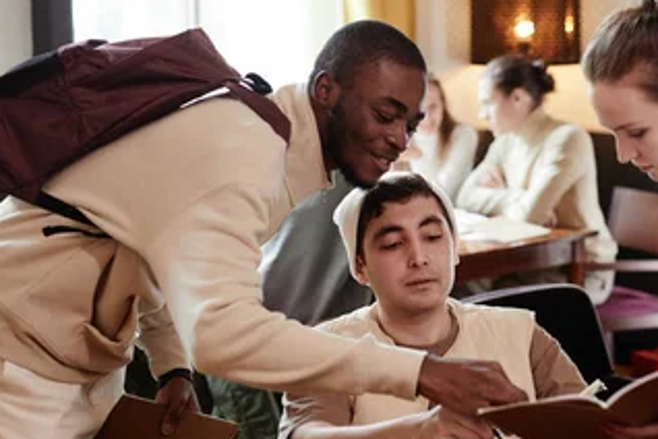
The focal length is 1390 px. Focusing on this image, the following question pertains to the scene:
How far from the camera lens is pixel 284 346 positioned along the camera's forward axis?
70.9 inches

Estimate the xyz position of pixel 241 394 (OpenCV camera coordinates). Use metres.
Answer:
(-0.23, 0.45, 3.60)

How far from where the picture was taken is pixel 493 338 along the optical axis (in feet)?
7.67

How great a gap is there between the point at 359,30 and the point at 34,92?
1.59 feet

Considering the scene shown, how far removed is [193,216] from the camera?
184 centimetres

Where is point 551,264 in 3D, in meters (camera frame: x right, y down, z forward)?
(0.72, 0.14, 4.47)

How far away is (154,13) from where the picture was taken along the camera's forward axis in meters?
5.20

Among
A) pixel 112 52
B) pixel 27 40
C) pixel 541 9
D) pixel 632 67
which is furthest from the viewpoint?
pixel 541 9

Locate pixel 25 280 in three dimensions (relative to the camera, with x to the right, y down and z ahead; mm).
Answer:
(-459, 93, 2148)

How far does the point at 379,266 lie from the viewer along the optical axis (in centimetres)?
234

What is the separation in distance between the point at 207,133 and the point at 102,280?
14.6 inches

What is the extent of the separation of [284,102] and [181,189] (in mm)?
269

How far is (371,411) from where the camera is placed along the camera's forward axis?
2.28 m

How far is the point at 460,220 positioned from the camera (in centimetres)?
460

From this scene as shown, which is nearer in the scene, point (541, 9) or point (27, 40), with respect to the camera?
point (27, 40)

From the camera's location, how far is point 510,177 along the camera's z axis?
206 inches

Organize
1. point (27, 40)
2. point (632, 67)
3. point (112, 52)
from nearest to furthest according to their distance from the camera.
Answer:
point (632, 67) → point (112, 52) → point (27, 40)

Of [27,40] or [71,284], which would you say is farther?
[27,40]

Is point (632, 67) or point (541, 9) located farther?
point (541, 9)

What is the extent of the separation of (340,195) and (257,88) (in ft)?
4.81

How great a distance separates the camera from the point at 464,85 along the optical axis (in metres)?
6.41

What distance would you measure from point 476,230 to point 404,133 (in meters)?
2.44

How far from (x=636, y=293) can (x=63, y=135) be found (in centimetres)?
354
